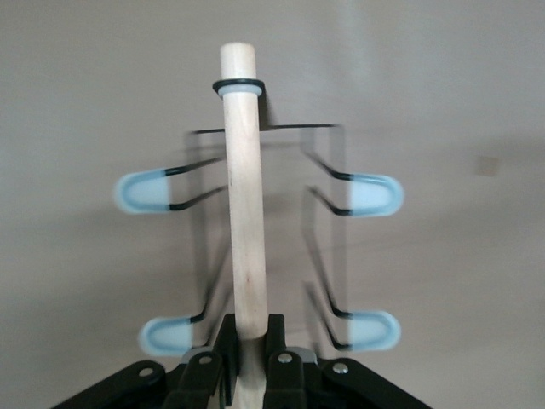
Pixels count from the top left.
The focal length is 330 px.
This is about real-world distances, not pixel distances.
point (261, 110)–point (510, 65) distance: 11.9 in
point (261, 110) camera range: 14.7 in
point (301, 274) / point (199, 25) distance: 12.2 in
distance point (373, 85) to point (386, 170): 4.0 in
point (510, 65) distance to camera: 15.3 in
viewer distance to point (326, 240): 16.1 in
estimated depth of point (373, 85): 14.9 in
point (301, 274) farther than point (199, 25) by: 2.6 in
